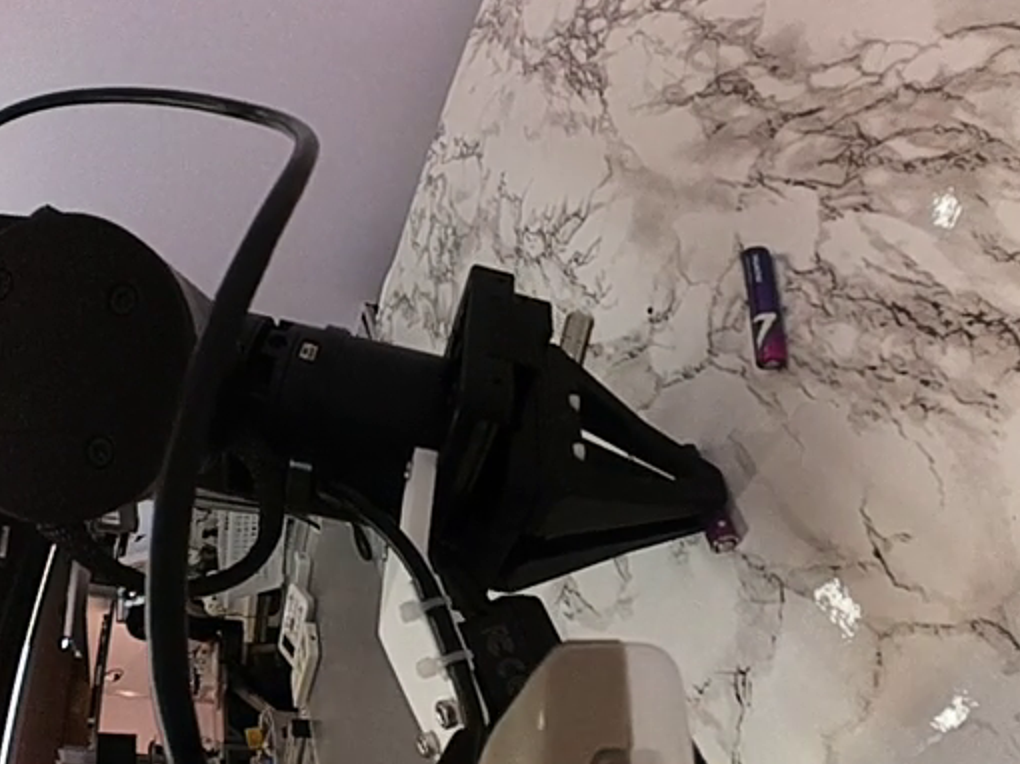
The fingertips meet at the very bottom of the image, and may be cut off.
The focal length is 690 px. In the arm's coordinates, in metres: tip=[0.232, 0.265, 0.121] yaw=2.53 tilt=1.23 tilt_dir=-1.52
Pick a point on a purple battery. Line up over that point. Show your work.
Purple battery: pixel (757, 261)
Going straight down, the gripper lands at: (945, 682)
Error right in the image ≈ -0.039 m
Error up in the image ≈ 0.141 m
Image right, in the arm's axes = (cos(yaw), sin(yaw)) = (cos(2.53), sin(2.53)) = (-0.819, 0.574)
Image up, in the arm's axes = (-sin(yaw), cos(yaw)) = (-0.574, -0.819)
Move = error right * image right + error up * image up = -0.039 * (-0.819, 0.574) + 0.141 * (-0.574, -0.819) = (-0.049, -0.138) m
New position = tip + move = (0.232, 0.265) + (-0.049, -0.138) = (0.183, 0.127) m
Distance to move = sqrt((-0.049)^2 + (-0.138)^2) = 0.146 m
Lined up already (within 0.02 m)? 0.146 >= 0.02, so no
